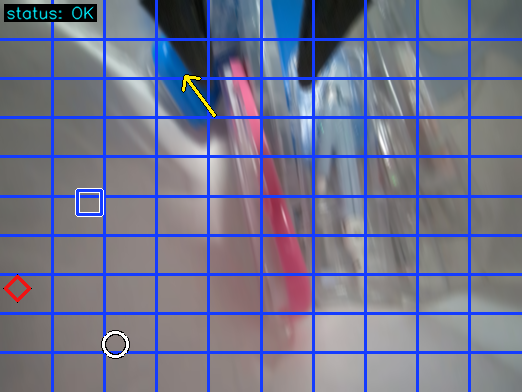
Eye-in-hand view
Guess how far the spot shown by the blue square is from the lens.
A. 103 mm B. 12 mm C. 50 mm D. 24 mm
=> A
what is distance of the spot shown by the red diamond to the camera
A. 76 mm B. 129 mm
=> A
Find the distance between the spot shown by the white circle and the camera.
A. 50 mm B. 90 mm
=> B
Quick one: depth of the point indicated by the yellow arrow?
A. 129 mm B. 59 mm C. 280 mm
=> A
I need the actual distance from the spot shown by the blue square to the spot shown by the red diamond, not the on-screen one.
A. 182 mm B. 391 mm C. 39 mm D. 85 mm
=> C
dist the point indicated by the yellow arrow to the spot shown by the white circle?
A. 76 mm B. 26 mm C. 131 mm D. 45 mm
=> C
